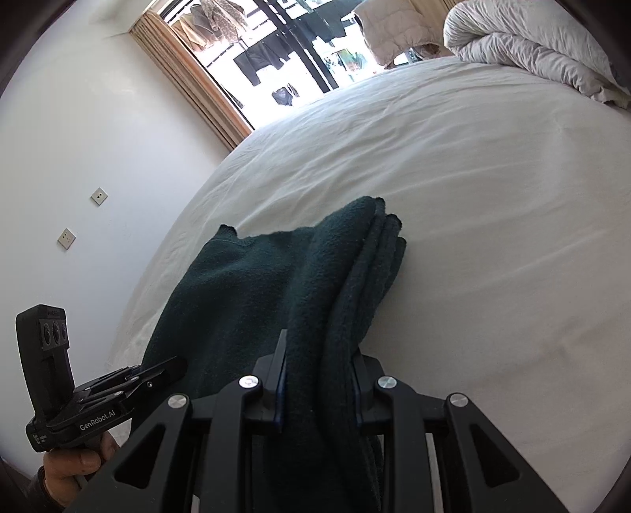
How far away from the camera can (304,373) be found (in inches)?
3.49

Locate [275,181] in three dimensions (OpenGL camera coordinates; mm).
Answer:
(-76, 172, -424)

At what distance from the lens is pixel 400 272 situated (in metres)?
0.174

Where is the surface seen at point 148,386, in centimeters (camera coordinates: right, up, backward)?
(-12.8, -8.6, -13.7)

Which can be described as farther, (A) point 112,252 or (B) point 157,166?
(B) point 157,166

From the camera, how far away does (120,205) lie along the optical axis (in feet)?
3.406

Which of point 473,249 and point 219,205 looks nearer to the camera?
point 473,249

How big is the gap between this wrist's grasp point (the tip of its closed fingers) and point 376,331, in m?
0.047

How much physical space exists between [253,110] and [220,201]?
9.759 feet

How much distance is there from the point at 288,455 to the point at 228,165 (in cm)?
88.6

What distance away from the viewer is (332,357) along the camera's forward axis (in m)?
0.092

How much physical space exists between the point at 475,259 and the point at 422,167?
0.474ft

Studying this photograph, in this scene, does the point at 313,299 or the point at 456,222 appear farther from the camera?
the point at 456,222

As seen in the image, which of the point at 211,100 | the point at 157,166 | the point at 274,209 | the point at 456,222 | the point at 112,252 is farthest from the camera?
the point at 211,100

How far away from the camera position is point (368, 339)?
0.506 ft

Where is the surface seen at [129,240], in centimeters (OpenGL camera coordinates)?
(-108.1, 19.5, -109.1)

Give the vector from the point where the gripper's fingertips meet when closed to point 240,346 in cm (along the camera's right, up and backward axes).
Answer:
(-5.0, -1.0, -1.6)

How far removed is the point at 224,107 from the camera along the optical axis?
5.375ft

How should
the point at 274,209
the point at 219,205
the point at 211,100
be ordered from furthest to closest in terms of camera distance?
the point at 211,100 > the point at 219,205 > the point at 274,209

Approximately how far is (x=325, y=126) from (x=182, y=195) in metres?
1.387

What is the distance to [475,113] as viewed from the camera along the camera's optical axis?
260mm

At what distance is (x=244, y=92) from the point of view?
8.116 feet

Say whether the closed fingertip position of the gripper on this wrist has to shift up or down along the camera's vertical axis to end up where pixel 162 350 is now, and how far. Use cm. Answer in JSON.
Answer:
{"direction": "down", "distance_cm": 2.4}

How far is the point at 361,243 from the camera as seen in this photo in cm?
14.0

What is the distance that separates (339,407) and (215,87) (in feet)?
7.714

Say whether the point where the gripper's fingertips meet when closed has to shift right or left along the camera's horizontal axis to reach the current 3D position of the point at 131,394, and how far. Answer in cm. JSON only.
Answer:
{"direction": "left", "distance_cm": 13.5}

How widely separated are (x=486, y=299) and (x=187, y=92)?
2.426 m
